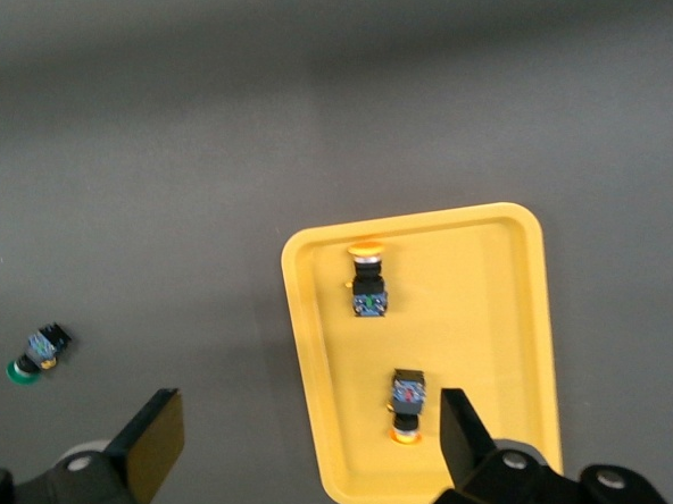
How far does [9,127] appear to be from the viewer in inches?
20.83

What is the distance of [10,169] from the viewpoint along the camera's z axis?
0.539 meters

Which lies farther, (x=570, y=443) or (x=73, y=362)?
(x=73, y=362)

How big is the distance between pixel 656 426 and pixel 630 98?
0.347m

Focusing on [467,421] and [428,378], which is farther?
[428,378]

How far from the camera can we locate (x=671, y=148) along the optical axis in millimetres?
425

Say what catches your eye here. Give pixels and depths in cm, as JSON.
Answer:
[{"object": "yellow tray", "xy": [499, 328], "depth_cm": 48.2}]

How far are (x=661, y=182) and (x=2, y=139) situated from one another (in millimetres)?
743

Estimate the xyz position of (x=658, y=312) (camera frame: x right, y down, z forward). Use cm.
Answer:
(33.3, 6.3, 45.4)

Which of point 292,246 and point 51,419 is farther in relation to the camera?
point 51,419

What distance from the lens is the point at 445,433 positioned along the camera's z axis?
0.143 meters

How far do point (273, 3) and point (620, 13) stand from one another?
338mm

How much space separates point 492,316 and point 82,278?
499 millimetres

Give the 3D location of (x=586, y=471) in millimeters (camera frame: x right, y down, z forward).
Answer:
(58, 51, 102)

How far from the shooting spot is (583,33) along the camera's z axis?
0.419 meters

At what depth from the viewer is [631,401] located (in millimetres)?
475

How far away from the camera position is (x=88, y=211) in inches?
20.99

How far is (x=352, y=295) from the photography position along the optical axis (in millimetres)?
466
